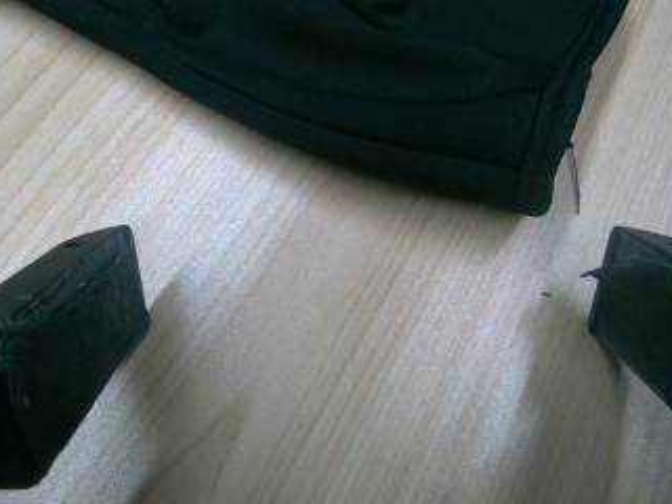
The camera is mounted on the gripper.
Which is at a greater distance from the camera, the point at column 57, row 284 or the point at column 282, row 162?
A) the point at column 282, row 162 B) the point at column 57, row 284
A)
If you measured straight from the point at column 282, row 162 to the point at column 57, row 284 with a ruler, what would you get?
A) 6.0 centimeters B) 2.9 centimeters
A)
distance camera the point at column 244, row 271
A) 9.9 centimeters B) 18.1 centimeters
A)
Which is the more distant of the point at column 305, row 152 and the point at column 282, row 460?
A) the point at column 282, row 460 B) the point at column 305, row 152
B)
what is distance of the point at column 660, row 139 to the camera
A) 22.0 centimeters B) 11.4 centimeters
B)
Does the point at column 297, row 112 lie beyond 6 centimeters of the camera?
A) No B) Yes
B)
